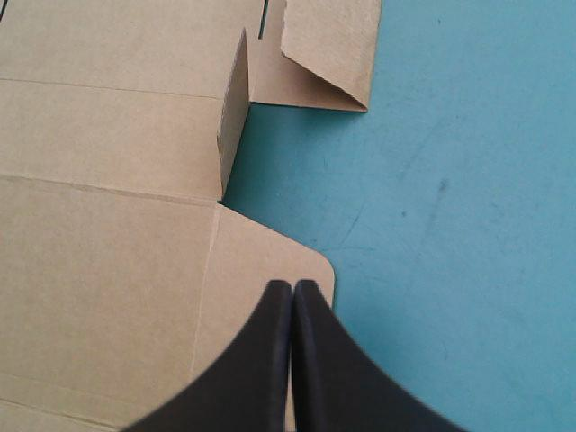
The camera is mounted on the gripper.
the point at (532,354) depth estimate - 31.0cm
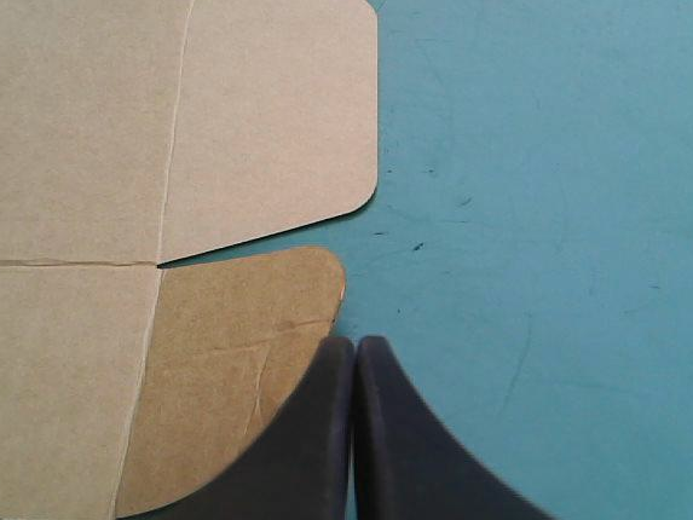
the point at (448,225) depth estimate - 26.8cm
